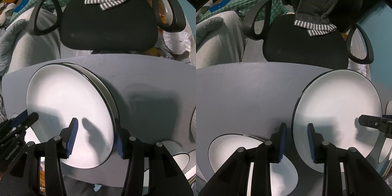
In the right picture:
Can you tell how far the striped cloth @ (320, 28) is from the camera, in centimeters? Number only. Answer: 39.8
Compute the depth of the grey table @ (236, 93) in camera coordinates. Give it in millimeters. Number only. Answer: 136
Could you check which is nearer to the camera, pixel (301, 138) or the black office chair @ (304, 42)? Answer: pixel (301, 138)
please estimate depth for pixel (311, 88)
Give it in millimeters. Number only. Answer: 117
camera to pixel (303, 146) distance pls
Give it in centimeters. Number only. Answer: 11.9
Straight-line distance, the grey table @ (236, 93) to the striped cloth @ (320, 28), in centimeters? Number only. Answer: 53.3
